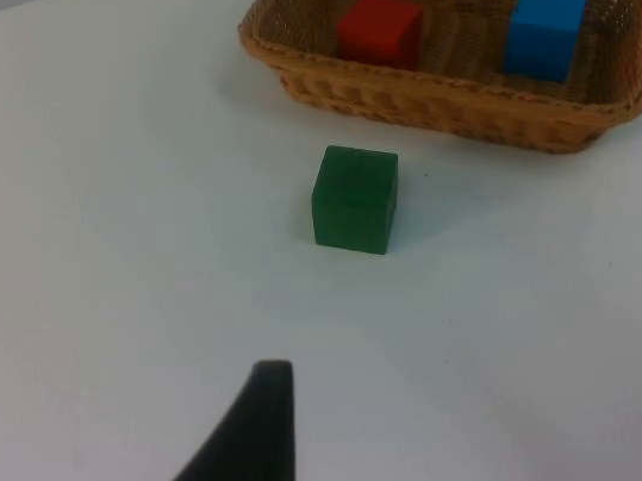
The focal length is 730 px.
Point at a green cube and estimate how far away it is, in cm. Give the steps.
Location: (356, 199)
Opposite edges: (347, 249), (360, 149)
Size in pixels = √((360 - 347)² + (249 - 149)²) = 101 px
True size ≈ 6.7 cm
Depth = focal length · true size / size in pixels = 730 · 6.7 / 101 = 48.4 cm
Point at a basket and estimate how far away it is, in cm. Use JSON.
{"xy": [438, 111], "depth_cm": 52.7}
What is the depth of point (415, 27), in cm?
55.8
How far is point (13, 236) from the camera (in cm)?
51.8
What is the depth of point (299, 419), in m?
0.417
